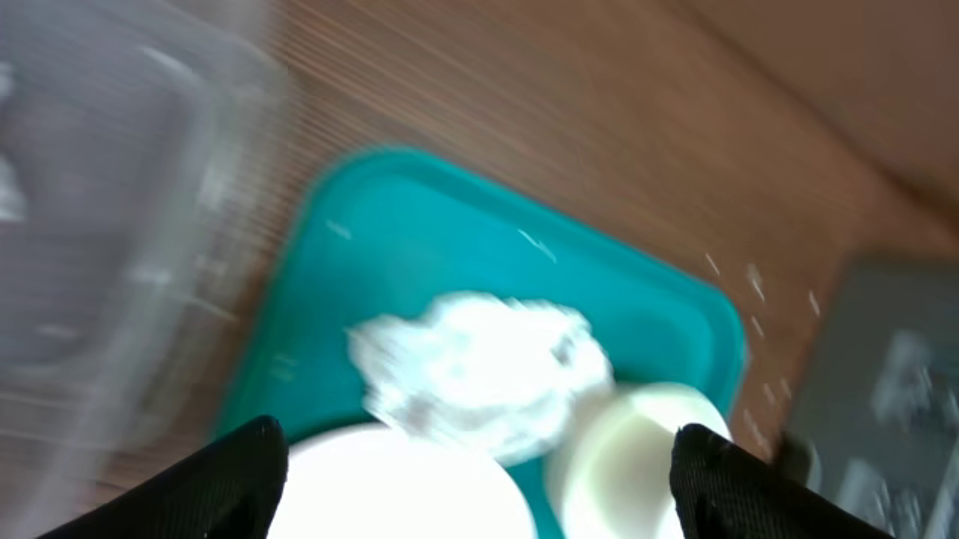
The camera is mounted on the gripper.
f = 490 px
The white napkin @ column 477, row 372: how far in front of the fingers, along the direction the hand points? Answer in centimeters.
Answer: 14.0 centimeters.
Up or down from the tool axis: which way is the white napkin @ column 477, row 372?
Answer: Down.
